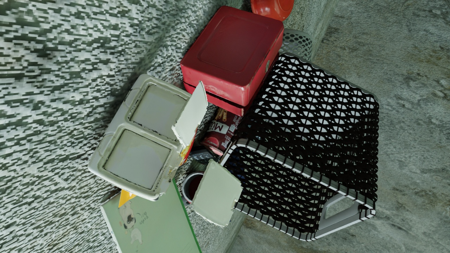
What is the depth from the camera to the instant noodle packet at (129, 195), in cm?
55.7
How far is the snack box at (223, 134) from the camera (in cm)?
78.8
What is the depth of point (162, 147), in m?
0.320
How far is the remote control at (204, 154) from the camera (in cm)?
80.3
